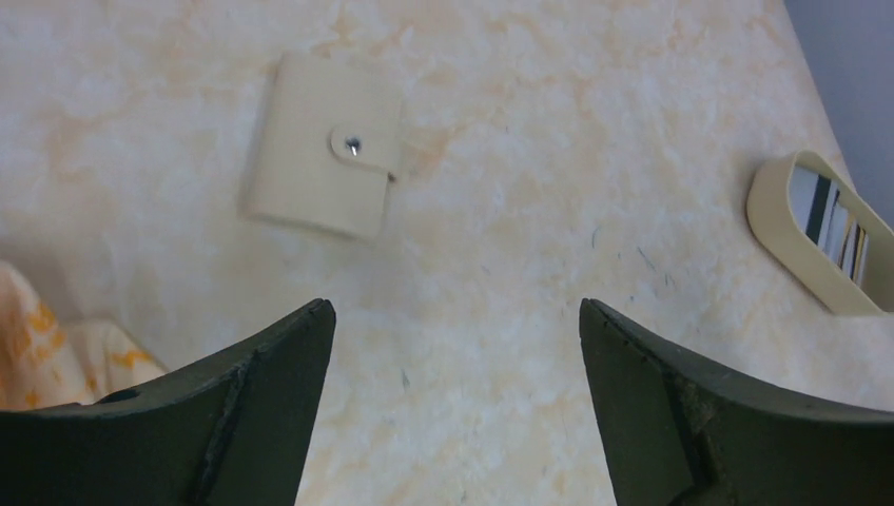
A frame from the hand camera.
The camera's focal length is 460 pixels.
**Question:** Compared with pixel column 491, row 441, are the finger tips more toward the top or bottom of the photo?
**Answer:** Top.

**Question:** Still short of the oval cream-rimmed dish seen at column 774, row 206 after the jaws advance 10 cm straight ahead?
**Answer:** Yes.

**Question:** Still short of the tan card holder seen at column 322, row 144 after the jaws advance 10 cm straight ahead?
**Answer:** Yes.

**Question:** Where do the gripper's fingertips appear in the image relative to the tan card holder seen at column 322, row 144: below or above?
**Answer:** Below.

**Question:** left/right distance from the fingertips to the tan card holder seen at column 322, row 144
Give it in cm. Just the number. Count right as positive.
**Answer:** -8

